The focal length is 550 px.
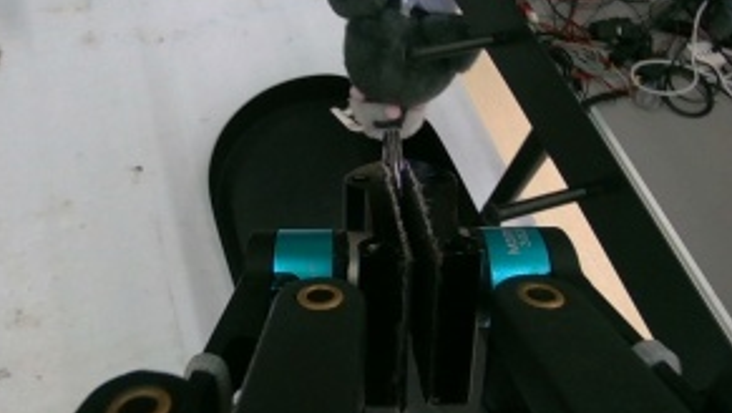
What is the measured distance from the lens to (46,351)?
310mm

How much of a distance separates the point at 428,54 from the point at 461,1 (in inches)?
1.89

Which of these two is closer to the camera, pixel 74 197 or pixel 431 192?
pixel 431 192

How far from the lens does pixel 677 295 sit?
0.537 ft

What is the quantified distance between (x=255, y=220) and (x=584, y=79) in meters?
1.101

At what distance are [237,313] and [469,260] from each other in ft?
0.112

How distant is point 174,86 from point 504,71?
0.270 metres

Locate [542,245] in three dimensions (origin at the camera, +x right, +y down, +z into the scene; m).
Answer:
(0.027, 0.006, 0.085)

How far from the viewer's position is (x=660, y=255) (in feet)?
0.544

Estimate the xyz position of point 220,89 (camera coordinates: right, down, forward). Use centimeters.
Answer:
(-10.9, -8.7, 39.8)

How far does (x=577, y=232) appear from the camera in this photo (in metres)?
0.389

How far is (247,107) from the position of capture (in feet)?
1.188

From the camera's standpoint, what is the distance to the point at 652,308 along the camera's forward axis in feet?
0.565

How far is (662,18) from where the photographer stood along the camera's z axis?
133.5 centimetres

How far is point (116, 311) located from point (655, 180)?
45.23 inches

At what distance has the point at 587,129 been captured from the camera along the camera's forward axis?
18.1 cm

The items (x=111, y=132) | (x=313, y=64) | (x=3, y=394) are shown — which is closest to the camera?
(x=3, y=394)

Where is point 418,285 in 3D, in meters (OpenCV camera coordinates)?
(0.008, 0.012, 0.086)

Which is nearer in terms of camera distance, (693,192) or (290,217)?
(290,217)

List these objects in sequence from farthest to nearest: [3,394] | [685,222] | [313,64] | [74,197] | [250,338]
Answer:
1. [685,222]
2. [313,64]
3. [74,197]
4. [3,394]
5. [250,338]

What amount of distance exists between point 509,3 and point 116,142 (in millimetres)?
285

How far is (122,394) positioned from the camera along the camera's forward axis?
0.056m

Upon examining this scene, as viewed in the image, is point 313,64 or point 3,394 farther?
point 313,64
